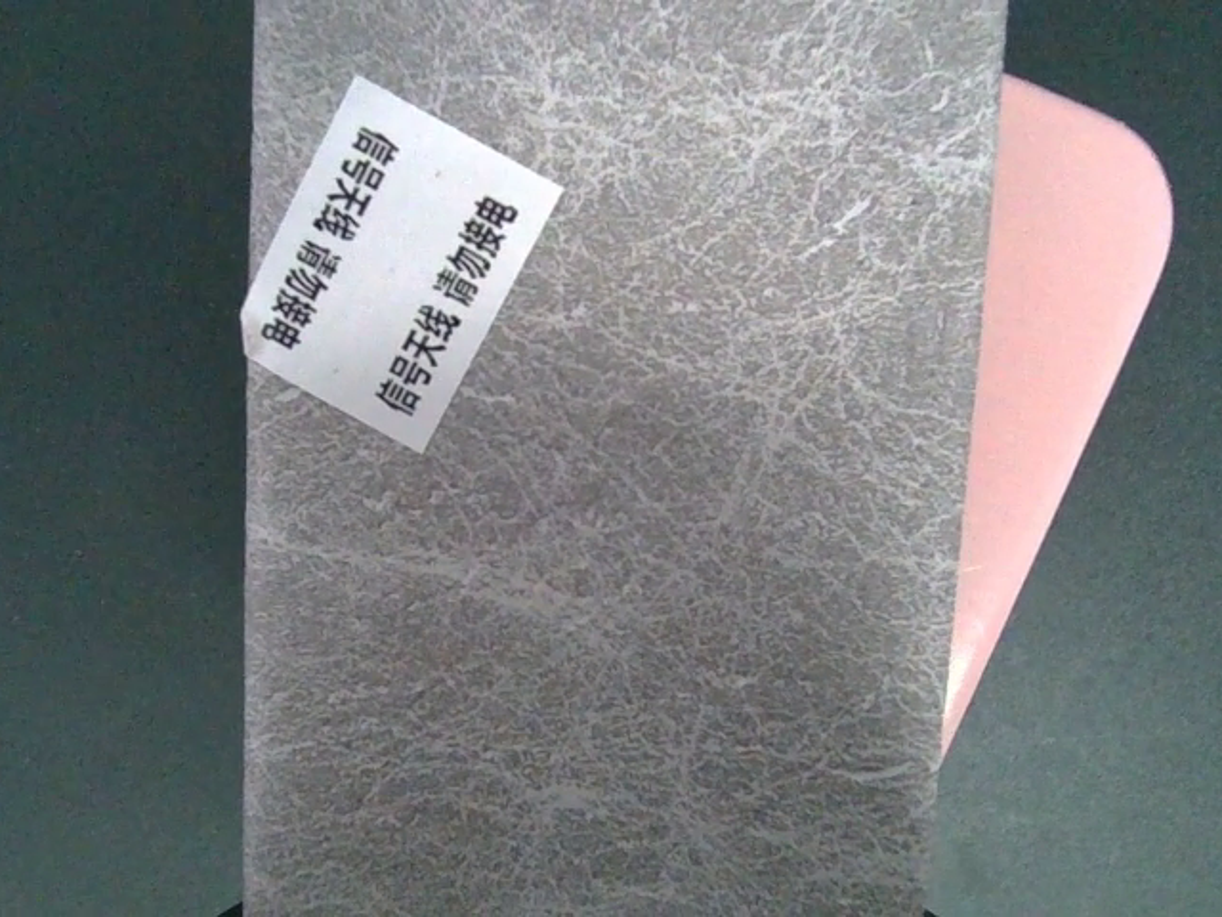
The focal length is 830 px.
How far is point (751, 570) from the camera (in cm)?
7.5
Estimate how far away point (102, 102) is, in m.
0.13
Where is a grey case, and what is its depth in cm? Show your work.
Position in the image: (602, 612)
Edges: (250, 454), (964, 459)
Apparent size = sqrt((964 - 250)^2 + (459 - 454)^2) = 714 px
Actual size ≈ 6.3 cm
Depth = focal length * actual size / apparent size = 830 * 6.3 / 714 = 7.3 cm
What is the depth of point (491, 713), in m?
0.08
